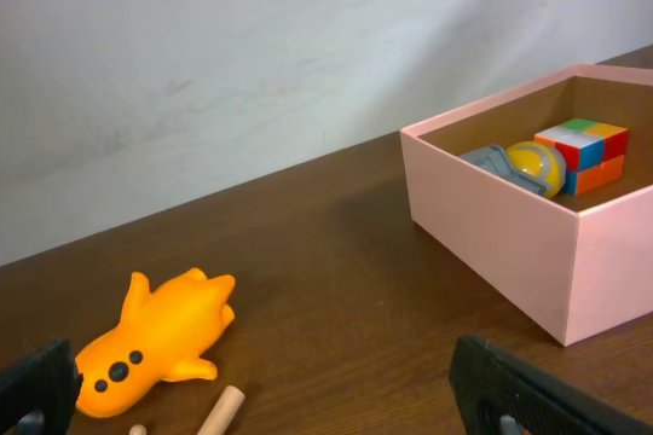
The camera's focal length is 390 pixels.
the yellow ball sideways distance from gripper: Right by 9.3 inches.
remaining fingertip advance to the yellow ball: 10.3 inches.
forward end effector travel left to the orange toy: 6.8 inches.
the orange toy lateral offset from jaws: Left by 2.9 inches.
